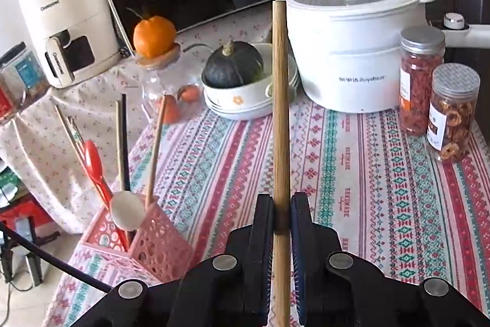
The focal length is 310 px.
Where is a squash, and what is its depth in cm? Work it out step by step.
Location: (236, 64)
Edge pixels: (206, 64), (263, 64)
Size in pixels = 263 − 206 = 57 px
Real size ≈ 9.6 cm
Distance from the camera = focal length × real size / size in pixels = 310 × 9.6 / 57 = 52.2 cm
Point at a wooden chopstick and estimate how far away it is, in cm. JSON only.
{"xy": [282, 121], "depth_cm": 12.8}
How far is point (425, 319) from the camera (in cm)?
5.4
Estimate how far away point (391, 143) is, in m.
0.41
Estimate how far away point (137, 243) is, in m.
0.25
